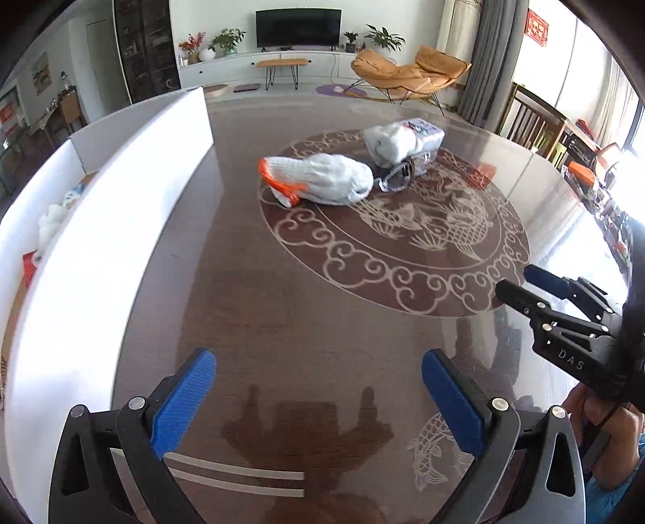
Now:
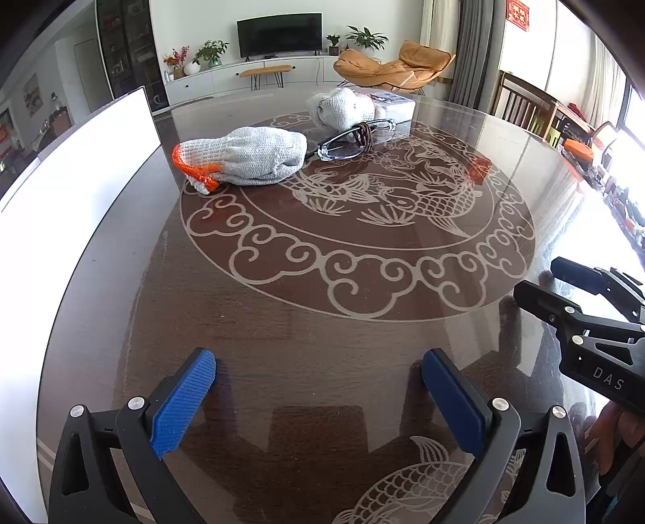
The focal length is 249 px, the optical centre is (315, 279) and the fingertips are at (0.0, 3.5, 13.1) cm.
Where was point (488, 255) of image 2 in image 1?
[494, 275]
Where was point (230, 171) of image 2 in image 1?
[313, 192]
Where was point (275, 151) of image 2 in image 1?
[352, 181]
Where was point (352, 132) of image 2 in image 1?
[402, 166]
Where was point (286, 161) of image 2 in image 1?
[358, 190]
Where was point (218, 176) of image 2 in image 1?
[300, 194]
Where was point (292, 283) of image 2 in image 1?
[371, 287]
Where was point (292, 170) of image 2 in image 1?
[360, 197]
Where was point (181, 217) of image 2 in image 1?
[266, 224]
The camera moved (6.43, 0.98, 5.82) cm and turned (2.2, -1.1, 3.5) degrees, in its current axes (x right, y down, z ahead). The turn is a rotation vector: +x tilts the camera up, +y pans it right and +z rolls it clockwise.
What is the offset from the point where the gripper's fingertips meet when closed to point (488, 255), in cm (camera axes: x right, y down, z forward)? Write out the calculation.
Same point in image 1: (494, 275)
Lens distortion: large, but it has little effect on this depth
Corrected for the turn = (494, 275) rotated by (-2.2, 1.1, -3.5) degrees = (501, 273)
Shift in y = 273 - 255 = 18 px
Pixels from centre = 273 - 279 = -6 px
Depth = (focal length × move down - pixels from centre × move ahead) / shift = (249 × 0.98 - (-6) × 5.82) / 18 = (244.02 - (-34.92)) / 18 = 278.94 / 18 = 15.5 cm
Right of the camera ≈ 13.1 cm
Down from the camera ≈ -1.9 cm
Offset = (right, down, depth) - fingertips = (13.1, -1.9, 15.5) - (0.0, 3.5, 13.1) = (13.1, -5.4, 2.4) cm
Is that point where the fingertips would close? no
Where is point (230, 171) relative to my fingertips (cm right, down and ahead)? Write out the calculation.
Same point in image 1: (313, 192)
Lens distortion: too large to triangulate
Depth by eye ≈ 17.2 cm
Right of the camera ≈ -6.6 cm
Down from the camera ≈ -8.4 cm
Offset = (right, down, depth) - fingertips = (-6.6, -8.4, 17.2) - (0.0, 3.5, 13.1) = (-6.6, -11.9, 4.1) cm
Is that point where the fingertips would close? no
